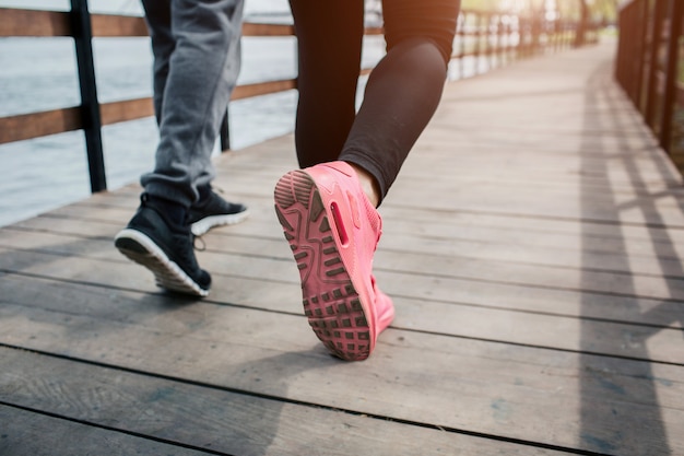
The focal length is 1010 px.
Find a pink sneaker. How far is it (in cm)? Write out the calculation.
Pixel: (334, 256)
Edges: (313, 166), (361, 359)
Size in the image = √((361 − 313)² + (359 − 166)²) = 199 px
Real size ≈ 27.5 cm
Depth = focal length × real size / size in the image = 1010 × 27.5 / 199 = 139.6 cm
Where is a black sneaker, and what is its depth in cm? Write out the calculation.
Pixel: (163, 250)
Edges: (132, 218), (207, 294)
Size in the image = √((207 − 132)² + (294 − 218)²) = 107 px
Real size ≈ 18.4 cm
Depth = focal length × real size / size in the image = 1010 × 18.4 / 107 = 173.7 cm
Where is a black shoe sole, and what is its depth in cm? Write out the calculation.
Pixel: (156, 262)
Edges: (117, 234), (203, 296)
Size in the image = √((203 − 117)² + (296 − 234)²) = 106 px
Real size ≈ 18.0 cm
Depth = focal length × real size / size in the image = 1010 × 18.0 / 106 = 171.5 cm
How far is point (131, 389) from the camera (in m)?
1.518
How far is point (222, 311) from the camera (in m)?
1.786
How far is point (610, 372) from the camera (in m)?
1.570
